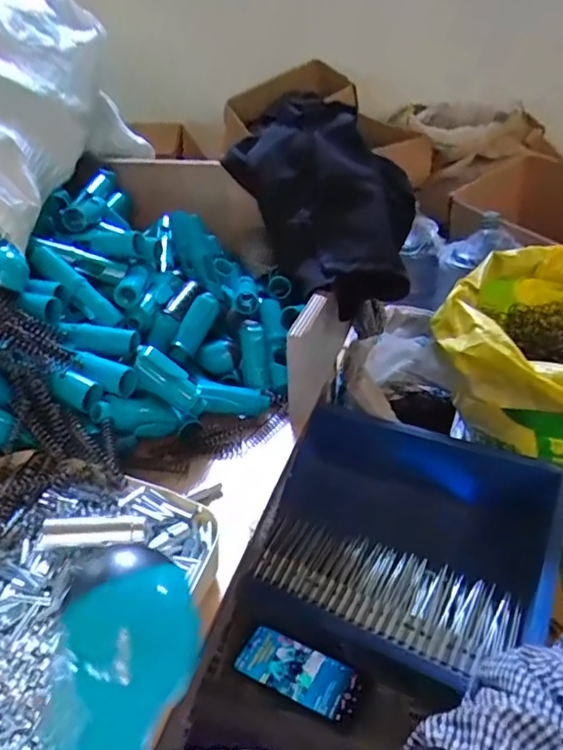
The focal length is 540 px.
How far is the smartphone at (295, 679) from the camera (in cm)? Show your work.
Edge pixels: (244, 646), (355, 703)
Physical span across the view ≈ 15.4 cm
Apparent span = √((355 - 244)² + (703 - 646)²) = 125 px
Distance = focal length × physical span / apparent span = 540 × 15.4 / 125 = 66.5 cm
